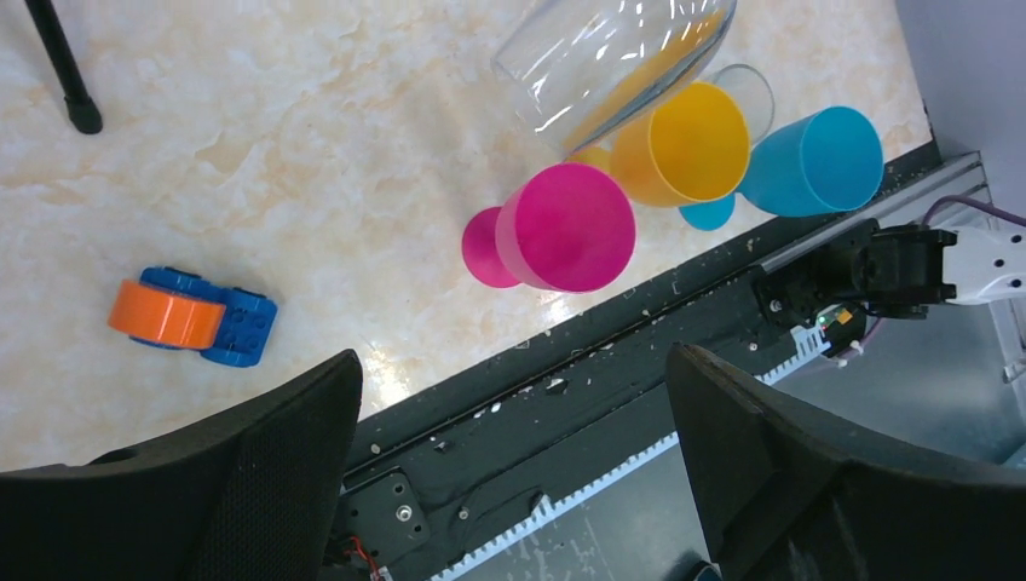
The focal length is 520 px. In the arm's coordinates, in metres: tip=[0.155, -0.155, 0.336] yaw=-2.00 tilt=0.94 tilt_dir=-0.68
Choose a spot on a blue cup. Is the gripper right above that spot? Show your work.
Blue cup: pixel (828, 138)
Going straight down, the gripper lands at: (401, 323)
Error right in the image ≈ 0.326 m
Error up in the image ≈ 0.153 m
Image right, in the arm's axes = (cos(yaw), sin(yaw)) = (cos(-2.00), sin(-2.00)) = (-0.416, -0.909)
Image up, in the arm's axes = (-sin(yaw), cos(yaw)) = (0.909, -0.416)
Move = error right · image right + error up · image up = 0.326 · (-0.416, -0.909) + 0.153 · (0.909, -0.416) = (0.003, -0.360) m
New position = tip + move = (0.155, -0.155) + (0.003, -0.360) = (0.158, -0.515) m
Distance to move = √(0.003² + (-0.360)²) = 0.360 m
Lined up (within 0.02 m)? 0.360 ≥ 0.02, so no
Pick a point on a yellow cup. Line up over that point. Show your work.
Yellow cup: pixel (681, 148)
Going straight down, the gripper lands at: (401, 323)
Error right in the image ≈ 0.194 m
Error up in the image ≈ 0.136 m
Image right, in the arm's axes = (cos(yaw), sin(yaw)) = (cos(-2.00), sin(-2.00)) = (-0.416, -0.909)
Image up, in the arm's axes = (-sin(yaw), cos(yaw)) = (0.909, -0.416)
Move = error right · image right + error up · image up = 0.194 · (-0.416, -0.909) + 0.136 · (0.909, -0.416) = (0.043, -0.233) m
New position = tip + move = (0.155, -0.155) + (0.043, -0.233) = (0.198, -0.388) m
Distance to move = √(0.043² + (-0.233)²) = 0.237 m
Lined up already (within 0.02 m)? 0.237 ≥ 0.02, so no
